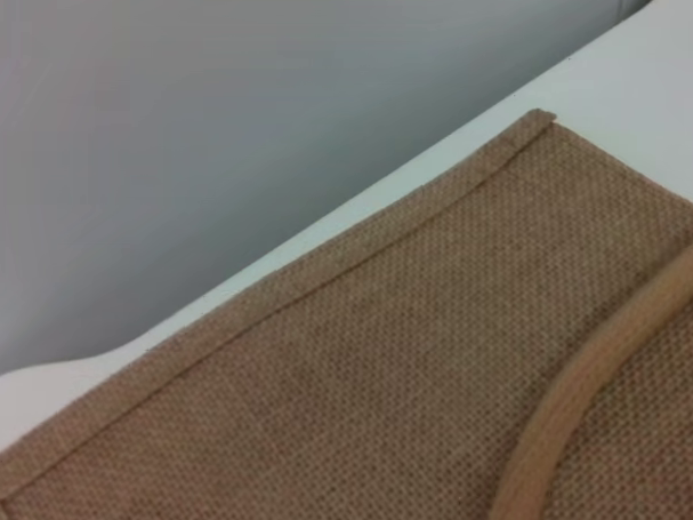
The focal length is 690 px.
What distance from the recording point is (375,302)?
0.753ft

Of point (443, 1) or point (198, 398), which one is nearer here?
point (198, 398)

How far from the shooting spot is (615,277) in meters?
0.22

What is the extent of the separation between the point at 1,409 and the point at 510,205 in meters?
0.19

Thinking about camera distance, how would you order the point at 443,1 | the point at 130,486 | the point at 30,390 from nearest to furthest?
1. the point at 130,486
2. the point at 30,390
3. the point at 443,1

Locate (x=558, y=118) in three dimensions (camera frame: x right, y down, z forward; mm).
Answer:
(85, -57, 283)

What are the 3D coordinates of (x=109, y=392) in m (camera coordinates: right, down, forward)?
(-0.075, 0.042, 0.220)

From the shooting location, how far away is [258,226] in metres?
0.32

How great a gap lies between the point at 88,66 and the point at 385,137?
5.83 inches

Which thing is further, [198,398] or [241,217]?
[241,217]

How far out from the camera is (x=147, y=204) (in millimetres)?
280

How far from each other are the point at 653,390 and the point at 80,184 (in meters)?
0.20

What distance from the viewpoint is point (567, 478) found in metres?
0.19

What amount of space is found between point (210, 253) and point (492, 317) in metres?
0.14

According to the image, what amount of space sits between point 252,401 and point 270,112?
0.13 m

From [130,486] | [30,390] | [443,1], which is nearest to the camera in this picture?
[130,486]

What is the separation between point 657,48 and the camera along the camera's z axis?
0.30m

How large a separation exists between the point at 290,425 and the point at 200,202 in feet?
0.40

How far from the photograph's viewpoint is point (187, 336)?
228 mm

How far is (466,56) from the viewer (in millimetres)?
338

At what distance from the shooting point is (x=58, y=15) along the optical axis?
218 mm

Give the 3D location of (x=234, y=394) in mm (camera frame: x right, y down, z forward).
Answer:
(-35, 42, 216)

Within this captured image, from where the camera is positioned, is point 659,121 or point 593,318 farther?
point 659,121
